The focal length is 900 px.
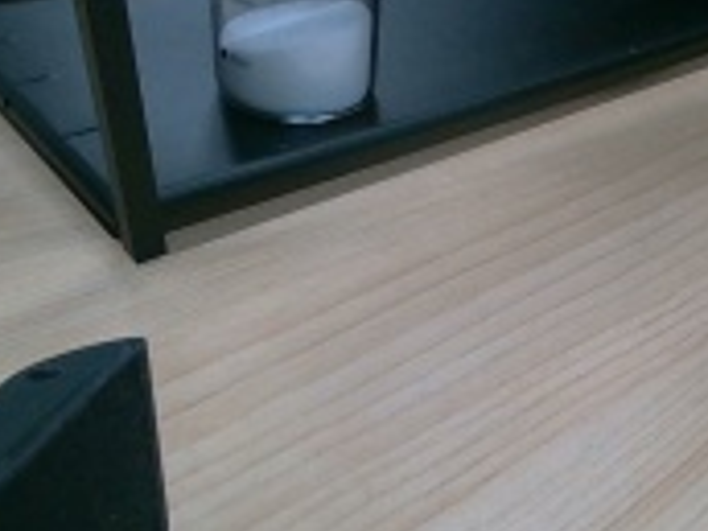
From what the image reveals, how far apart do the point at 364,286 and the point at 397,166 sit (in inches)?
3.14

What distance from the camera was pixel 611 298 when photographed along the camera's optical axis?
0.931 feet

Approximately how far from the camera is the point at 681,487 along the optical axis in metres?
0.218

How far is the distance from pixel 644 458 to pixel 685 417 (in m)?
0.022

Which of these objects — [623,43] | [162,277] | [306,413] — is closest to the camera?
[306,413]

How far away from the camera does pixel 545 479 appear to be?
221mm

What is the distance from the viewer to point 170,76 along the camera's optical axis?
0.392 m

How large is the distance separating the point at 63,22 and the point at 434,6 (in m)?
0.176

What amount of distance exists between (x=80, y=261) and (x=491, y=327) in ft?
0.438

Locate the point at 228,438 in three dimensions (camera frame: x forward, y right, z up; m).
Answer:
(0.235, -0.032, -0.045)

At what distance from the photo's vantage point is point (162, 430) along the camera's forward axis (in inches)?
9.34

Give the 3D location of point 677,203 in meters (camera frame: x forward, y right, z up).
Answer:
(0.332, 0.124, 0.024)

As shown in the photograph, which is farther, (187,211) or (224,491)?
(187,211)

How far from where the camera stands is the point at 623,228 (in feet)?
1.042

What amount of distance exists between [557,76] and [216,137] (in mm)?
149

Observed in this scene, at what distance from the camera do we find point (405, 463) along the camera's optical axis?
226 millimetres

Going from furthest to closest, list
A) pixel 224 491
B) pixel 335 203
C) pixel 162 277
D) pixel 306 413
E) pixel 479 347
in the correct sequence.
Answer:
pixel 335 203 → pixel 162 277 → pixel 479 347 → pixel 306 413 → pixel 224 491

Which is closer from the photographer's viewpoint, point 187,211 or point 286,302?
point 286,302

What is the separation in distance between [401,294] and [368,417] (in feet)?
0.184

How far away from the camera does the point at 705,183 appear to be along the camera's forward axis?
0.346 metres

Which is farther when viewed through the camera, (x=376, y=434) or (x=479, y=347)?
(x=479, y=347)

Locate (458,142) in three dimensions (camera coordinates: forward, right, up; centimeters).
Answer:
(37.1, 4.4, 5.1)

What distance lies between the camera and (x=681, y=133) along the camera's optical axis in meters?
0.380
